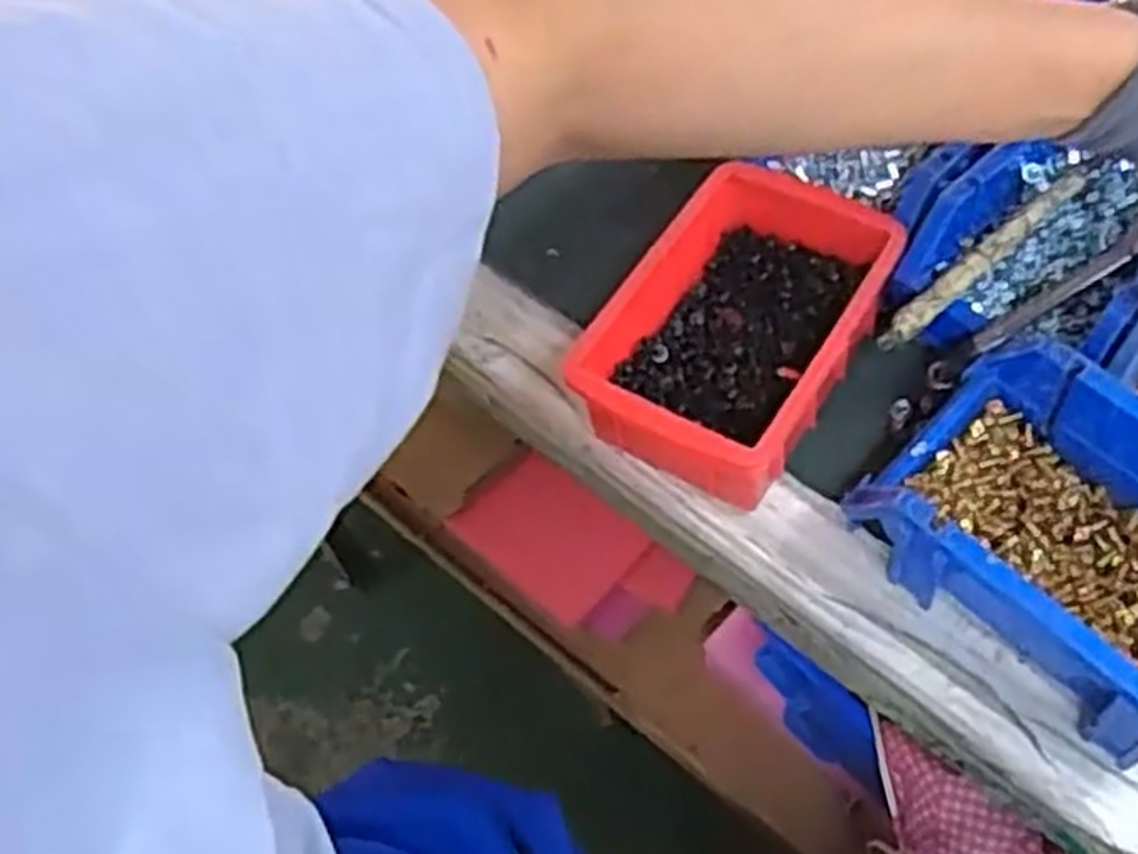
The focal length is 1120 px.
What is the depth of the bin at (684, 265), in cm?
50.4
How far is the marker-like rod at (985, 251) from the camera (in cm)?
51.0
